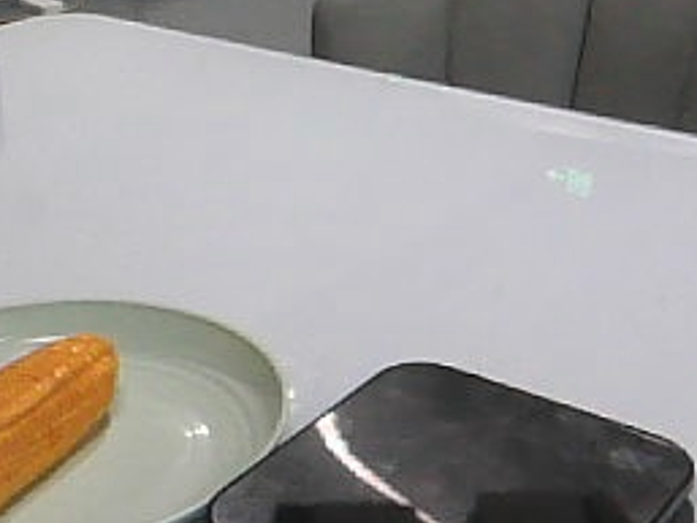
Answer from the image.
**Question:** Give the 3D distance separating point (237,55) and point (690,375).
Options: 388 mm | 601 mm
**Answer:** 601 mm

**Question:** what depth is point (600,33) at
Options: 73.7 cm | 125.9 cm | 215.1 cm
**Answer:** 125.9 cm

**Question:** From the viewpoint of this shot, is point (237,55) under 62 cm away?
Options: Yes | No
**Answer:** No

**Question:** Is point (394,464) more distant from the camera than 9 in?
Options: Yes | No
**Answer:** Yes

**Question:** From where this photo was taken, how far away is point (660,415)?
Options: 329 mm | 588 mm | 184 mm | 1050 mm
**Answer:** 588 mm

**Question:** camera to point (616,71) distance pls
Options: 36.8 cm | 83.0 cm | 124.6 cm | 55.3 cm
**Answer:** 124.6 cm

